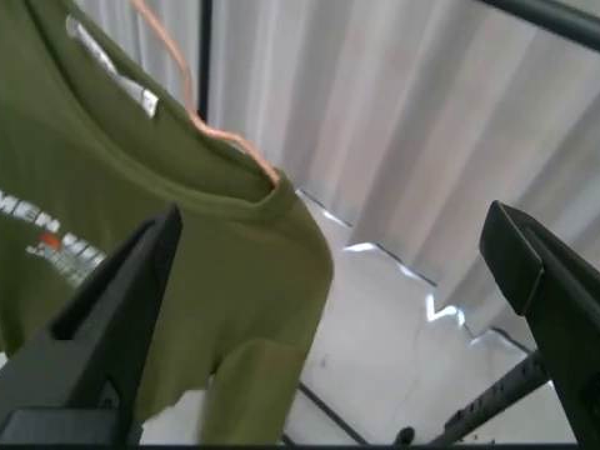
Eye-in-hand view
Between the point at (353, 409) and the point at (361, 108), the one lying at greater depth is the point at (361, 108).
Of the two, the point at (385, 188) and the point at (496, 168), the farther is the point at (385, 188).
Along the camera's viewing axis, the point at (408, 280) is 1.60 m out.
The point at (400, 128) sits 1.35 m from the camera.
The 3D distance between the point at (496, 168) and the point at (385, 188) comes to 0.40 m.
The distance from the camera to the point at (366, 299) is 1.50 m.
